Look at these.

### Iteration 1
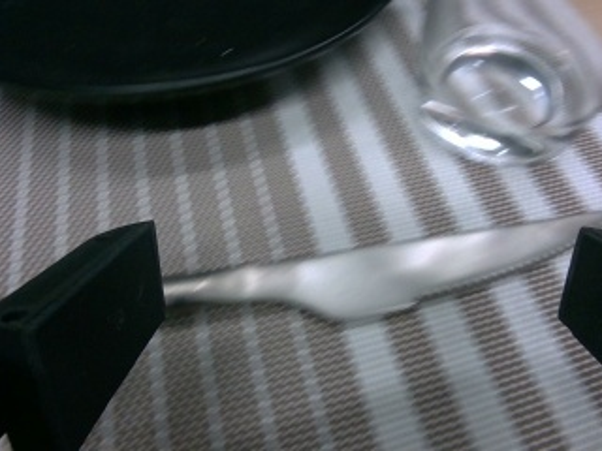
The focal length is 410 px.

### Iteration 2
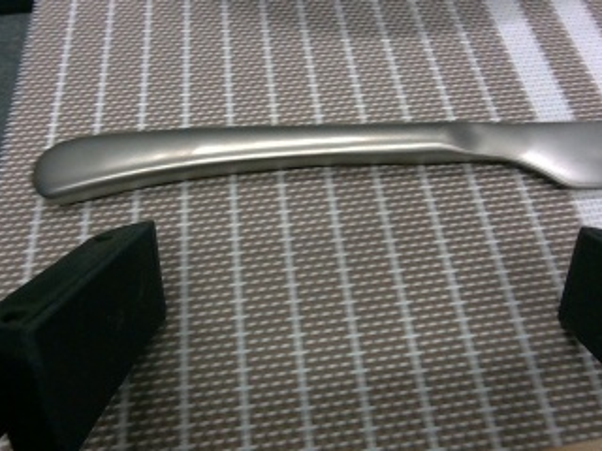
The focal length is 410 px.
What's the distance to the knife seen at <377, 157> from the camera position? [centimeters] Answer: 10.8 centimeters
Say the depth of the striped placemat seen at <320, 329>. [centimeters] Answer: 9.5 centimeters
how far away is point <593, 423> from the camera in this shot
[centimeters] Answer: 8.3 centimeters
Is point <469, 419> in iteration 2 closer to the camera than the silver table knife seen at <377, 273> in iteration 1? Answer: Yes
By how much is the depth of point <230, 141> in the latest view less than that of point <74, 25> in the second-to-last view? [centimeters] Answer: 6.4 centimeters
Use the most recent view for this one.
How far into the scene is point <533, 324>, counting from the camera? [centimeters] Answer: 9.2 centimeters
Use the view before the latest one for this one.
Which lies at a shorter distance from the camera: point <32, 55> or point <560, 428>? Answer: Point <560, 428>
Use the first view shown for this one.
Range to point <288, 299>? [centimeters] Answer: 11.5 centimeters
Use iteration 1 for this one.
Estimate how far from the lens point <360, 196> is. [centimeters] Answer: 13.6 centimeters
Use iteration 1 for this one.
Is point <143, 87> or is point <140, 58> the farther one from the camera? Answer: Point <140, 58>
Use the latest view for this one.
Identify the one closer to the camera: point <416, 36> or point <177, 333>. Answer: Point <177, 333>
